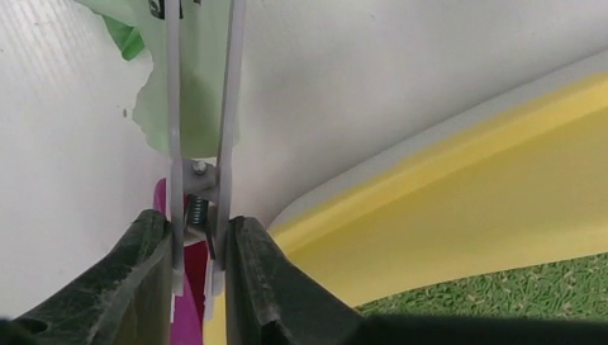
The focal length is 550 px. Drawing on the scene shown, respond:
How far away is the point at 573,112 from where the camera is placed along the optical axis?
0.264m

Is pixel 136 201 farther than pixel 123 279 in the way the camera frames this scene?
Yes

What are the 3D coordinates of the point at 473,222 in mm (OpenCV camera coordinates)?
(68, 20, 243)

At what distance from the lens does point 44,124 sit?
0.296 m

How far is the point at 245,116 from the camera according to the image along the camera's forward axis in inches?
12.59

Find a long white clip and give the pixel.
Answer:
(174, 38)

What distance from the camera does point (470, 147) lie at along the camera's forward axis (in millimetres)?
263

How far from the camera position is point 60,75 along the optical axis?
0.288m

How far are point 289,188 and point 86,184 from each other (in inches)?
4.89

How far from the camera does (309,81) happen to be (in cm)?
32.1

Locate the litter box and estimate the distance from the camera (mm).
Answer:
(538, 178), 248 mm

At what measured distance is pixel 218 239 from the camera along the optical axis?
0.144 metres

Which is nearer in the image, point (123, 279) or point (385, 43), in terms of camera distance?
point (123, 279)

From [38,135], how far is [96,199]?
52 millimetres

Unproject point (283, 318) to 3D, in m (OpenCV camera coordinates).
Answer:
(-0.003, 0.020, 0.077)

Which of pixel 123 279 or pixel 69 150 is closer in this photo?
pixel 123 279

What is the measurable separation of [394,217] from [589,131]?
0.296 ft

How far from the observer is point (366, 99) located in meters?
0.332

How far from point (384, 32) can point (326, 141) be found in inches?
2.79
